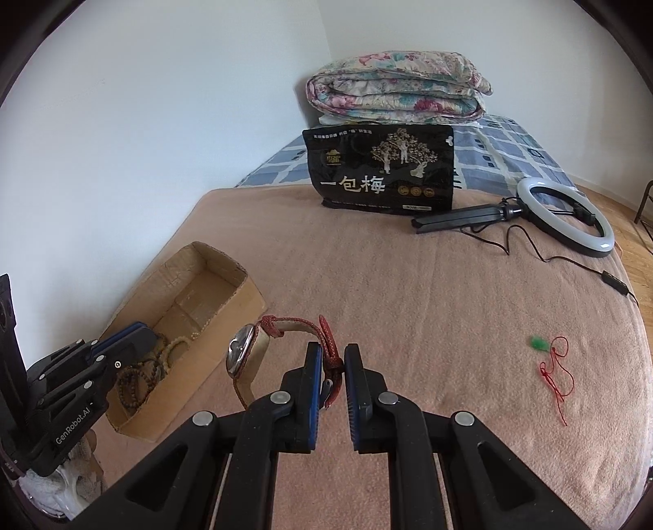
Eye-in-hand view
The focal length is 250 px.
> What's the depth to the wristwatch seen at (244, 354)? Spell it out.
twelve centimetres
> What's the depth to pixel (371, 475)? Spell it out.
seventeen centimetres
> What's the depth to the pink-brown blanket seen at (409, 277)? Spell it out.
thirty-one centimetres
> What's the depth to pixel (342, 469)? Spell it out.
eighteen centimetres
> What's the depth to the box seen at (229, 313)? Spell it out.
twenty-six centimetres
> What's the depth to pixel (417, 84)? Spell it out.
sixty-nine centimetres
